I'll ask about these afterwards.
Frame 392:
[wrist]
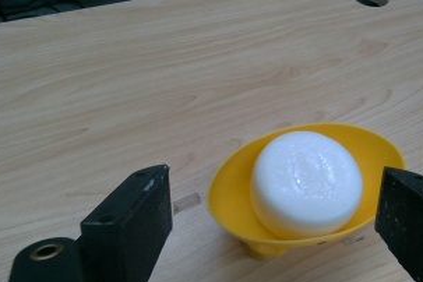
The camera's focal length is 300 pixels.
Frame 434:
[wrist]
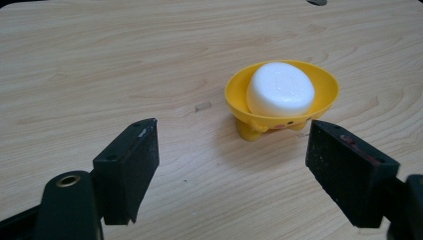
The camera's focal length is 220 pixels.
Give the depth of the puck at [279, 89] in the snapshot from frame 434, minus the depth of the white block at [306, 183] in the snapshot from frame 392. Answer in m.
0.038

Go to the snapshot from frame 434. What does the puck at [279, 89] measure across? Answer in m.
0.065

